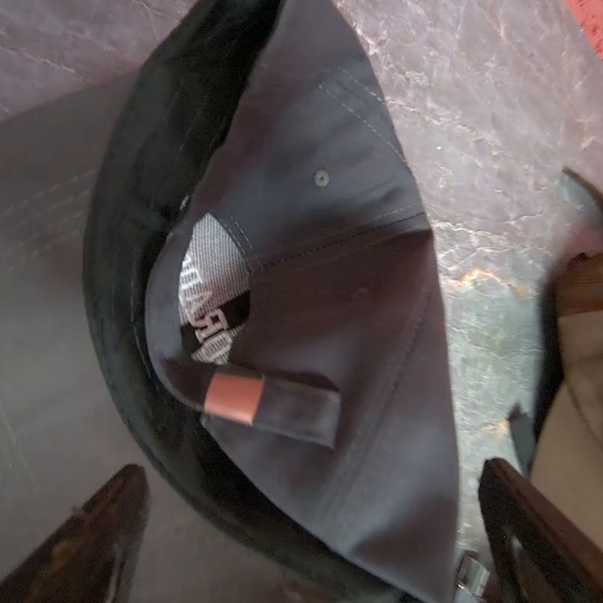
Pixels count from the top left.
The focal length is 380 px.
Moving the grey cap at <333, 257> only sideways to close the gap with the buckle at <234, 392>, does it go left or right? Return JSON.
Answer:
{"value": "left"}
Nudge the grey cap at <333, 257> a little leftward in the picture: are the buckle at <234, 392> and the grey cap at <333, 257> then closer together or further apart? Return JSON.
Answer:
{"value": "closer together"}
